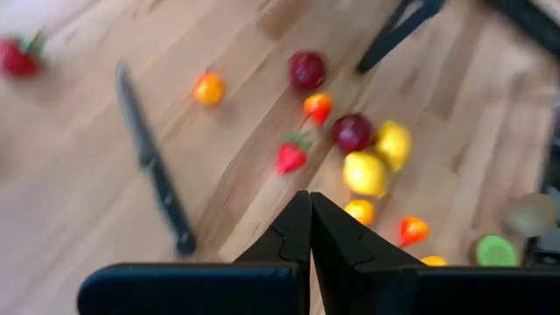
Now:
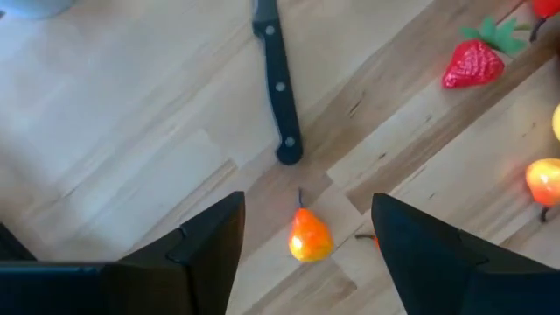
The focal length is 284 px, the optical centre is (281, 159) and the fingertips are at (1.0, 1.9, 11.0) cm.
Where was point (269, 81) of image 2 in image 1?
[161, 197]
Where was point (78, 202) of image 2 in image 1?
out of view
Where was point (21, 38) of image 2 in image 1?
out of view
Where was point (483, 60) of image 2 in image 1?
[294, 154]
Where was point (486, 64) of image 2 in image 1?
[296, 156]
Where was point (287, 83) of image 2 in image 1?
[172, 196]
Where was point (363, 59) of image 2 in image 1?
[225, 166]
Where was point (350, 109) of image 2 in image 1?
[225, 202]
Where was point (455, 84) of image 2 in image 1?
[285, 171]
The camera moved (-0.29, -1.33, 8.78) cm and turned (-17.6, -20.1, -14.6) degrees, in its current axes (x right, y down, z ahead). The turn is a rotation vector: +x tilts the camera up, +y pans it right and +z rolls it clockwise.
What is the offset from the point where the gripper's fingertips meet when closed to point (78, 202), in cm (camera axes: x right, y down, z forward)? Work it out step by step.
Same point in image 1: out of view, so can't triangulate
Depth ~ 21.9 cm
Right of the camera ~ -15.9 cm
Down from the camera ~ 3.4 cm
Offset = (right, down, depth) - fingertips = (-15.9, 3.4, 21.9) - (1.0, 1.9, 11.0) = (-16.9, 1.5, 10.9) cm
Between the fingers? no
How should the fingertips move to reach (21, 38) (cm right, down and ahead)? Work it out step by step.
Same point in image 1: out of view, so can't triangulate
Depth ~ 20.8 cm
Right of the camera ~ -19.3 cm
Down from the camera ~ -9.0 cm
Offset = (right, down, depth) - fingertips = (-19.3, -9.0, 20.8) - (1.0, 1.9, 11.0) = (-20.3, -10.9, 9.8) cm
Between the fingers? no
